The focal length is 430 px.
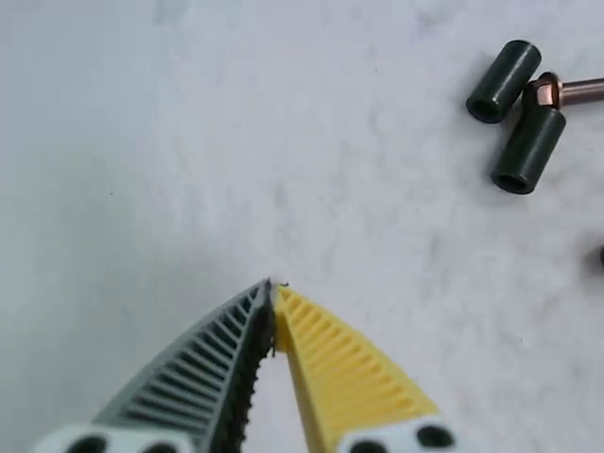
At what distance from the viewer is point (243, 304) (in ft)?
0.39

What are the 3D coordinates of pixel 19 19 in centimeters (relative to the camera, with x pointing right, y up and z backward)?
(-14.3, 10.5, -22.2)

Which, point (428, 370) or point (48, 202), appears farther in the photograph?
point (48, 202)

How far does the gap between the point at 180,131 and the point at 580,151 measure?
169mm

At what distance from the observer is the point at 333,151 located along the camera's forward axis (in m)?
0.18

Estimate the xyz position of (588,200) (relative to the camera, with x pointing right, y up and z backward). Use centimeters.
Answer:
(11.5, 0.8, -16.8)

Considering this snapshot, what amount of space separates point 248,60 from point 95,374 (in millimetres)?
152

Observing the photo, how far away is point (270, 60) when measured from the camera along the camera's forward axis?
0.652 ft

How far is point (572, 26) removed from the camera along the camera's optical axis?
0.18 meters

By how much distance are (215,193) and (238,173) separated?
0.01 metres

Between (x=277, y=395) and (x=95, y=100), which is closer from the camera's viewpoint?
(x=277, y=395)

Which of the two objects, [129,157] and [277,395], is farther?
[129,157]

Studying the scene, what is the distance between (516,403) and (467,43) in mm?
147

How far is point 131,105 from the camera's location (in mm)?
202

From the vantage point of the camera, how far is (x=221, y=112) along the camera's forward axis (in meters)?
0.20

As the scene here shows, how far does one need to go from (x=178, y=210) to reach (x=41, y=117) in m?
0.09

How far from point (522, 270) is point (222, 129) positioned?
138 millimetres

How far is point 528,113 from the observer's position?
17.0 cm

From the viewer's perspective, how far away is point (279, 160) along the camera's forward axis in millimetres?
187

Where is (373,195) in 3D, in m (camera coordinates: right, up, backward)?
(0.033, 0.010, -0.179)

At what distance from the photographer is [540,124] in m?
0.17
